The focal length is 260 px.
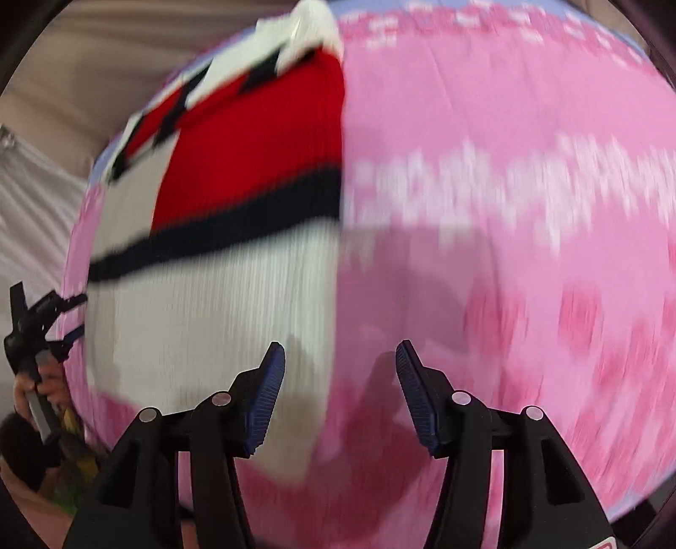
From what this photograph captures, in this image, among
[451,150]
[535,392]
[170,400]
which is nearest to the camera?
[535,392]

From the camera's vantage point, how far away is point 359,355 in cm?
13.8

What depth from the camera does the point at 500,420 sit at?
6.9cm

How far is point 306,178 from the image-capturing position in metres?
0.164

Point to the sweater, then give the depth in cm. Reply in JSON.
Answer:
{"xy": [220, 275], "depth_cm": 17.2}

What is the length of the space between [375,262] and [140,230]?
0.836 feet

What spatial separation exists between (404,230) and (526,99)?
164mm

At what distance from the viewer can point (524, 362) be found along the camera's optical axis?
10.9cm

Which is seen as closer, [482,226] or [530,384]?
[530,384]

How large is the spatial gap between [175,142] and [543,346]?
386 mm

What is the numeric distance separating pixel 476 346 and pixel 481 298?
25 millimetres

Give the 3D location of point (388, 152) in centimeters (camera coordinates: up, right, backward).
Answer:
(8.8, 3.3, -15.9)

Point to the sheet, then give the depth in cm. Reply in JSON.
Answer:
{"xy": [507, 254], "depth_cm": 12.3}

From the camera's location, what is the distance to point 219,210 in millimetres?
182

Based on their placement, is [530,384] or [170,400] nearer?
[530,384]

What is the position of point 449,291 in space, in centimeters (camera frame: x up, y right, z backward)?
(-0.4, 5.8, -13.1)

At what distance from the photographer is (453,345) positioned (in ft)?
0.408

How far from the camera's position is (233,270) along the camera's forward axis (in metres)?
0.168

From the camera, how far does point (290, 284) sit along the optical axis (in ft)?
0.504
